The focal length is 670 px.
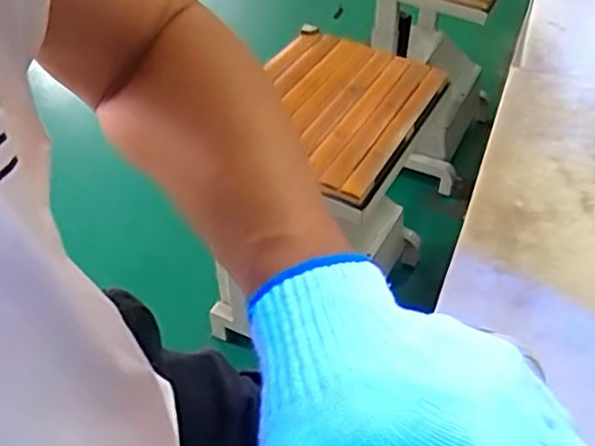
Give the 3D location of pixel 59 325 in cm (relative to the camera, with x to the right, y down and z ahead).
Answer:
(-9.5, 4.2, 29.0)

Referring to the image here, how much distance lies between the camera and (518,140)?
571 millimetres

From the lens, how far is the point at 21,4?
30.6 cm

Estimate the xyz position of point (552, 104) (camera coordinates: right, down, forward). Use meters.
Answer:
(0.245, -0.113, 0.611)

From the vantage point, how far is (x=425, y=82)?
1.11m

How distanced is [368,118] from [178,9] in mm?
795

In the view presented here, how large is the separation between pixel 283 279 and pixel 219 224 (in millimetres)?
69

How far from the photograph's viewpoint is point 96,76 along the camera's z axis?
0.38 meters

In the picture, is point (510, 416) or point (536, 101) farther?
point (536, 101)

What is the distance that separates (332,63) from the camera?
118.2cm

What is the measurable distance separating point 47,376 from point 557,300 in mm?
321

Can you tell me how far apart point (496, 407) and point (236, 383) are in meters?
0.35

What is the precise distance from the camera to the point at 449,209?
5.196 ft

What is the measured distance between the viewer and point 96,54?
354mm

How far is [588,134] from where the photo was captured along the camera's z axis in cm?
57.8

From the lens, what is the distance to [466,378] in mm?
248

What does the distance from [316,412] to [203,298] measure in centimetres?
107.0

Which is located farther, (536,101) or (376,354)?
(536,101)

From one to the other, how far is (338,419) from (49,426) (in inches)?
4.74

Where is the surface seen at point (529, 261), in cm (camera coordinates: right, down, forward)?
(17.2, 2.8, 47.2)
